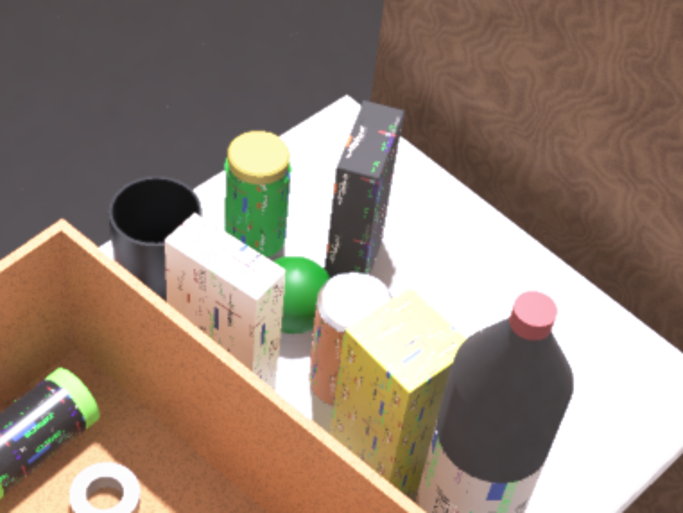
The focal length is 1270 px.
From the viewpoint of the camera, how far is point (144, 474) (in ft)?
3.575

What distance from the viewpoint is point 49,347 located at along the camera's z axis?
3.702 feet

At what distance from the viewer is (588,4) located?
116.1cm

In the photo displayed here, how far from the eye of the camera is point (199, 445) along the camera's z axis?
3.596 ft

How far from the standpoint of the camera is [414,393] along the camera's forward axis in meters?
0.947

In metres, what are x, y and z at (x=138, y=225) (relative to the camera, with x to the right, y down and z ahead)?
(-0.195, -0.030, 1.217)

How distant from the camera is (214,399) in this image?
1.020 meters

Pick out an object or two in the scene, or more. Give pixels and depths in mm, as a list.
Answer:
- box (226, 293): 1014 mm
- bottle (495, 434): 892 mm

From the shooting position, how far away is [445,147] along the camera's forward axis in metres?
1.428

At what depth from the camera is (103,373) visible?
3.777ft

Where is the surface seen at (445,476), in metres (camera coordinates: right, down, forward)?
(0.079, 0.167, 0.967)
